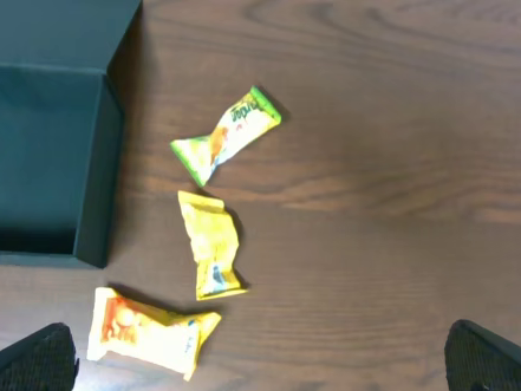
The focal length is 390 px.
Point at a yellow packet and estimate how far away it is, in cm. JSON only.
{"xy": [151, 334], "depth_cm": 35.3}
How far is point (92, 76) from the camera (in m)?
0.37
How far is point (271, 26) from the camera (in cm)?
49.1
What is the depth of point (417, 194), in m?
0.45
